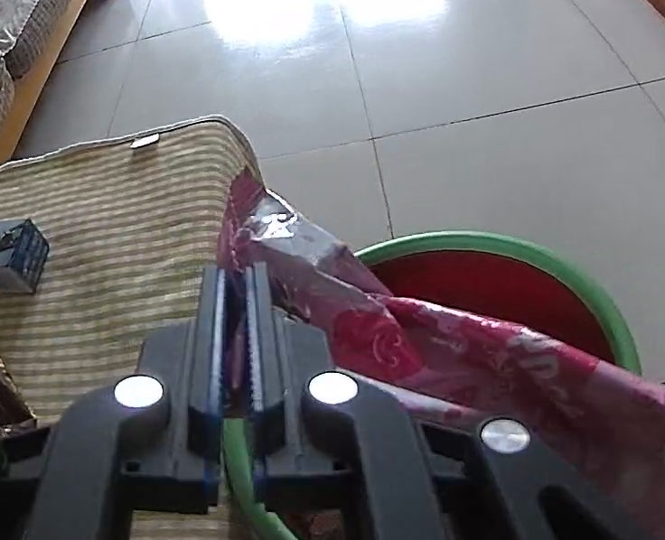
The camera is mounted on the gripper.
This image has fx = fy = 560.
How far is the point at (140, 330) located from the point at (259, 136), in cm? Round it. 81 cm
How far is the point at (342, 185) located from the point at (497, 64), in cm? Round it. 45 cm
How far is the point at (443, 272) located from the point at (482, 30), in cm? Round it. 99 cm
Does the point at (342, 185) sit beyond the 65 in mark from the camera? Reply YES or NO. NO
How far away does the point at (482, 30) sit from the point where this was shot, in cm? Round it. 117 cm
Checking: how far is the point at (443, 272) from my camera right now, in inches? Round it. 15 in
